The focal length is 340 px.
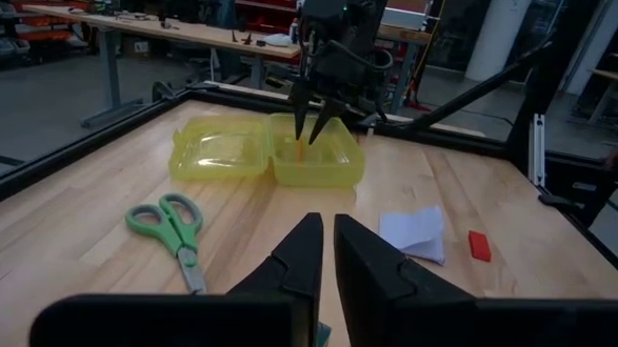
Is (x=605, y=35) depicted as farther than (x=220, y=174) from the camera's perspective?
Yes

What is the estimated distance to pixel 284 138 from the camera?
0.628m

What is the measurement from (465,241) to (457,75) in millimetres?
5424

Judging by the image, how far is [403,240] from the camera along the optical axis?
1.386 ft

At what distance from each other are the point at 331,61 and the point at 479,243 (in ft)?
1.058

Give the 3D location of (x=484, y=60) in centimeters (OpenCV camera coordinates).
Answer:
(240.3, -154.9, 468.8)

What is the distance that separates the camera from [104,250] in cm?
33.5

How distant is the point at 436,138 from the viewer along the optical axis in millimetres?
746

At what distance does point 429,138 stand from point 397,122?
0.081 metres

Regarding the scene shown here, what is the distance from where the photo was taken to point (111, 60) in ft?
8.474

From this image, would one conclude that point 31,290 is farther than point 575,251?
No

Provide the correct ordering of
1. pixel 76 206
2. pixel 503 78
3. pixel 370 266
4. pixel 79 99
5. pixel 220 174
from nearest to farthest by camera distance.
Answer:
pixel 370 266, pixel 76 206, pixel 220 174, pixel 503 78, pixel 79 99

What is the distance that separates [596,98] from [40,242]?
5.467 metres

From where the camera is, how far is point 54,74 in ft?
11.179

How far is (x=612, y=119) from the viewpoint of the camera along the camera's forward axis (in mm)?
4047

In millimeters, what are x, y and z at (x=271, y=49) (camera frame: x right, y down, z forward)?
(-230, -745, 2046)

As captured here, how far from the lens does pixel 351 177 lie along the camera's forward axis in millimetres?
512

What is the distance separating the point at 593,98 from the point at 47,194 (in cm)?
543.5

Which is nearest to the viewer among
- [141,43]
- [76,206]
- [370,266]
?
[370,266]

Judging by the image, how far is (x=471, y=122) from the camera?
3.351 meters

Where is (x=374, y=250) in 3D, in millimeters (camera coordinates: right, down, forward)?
(15, 18, 78)

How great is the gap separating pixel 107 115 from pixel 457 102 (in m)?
2.729
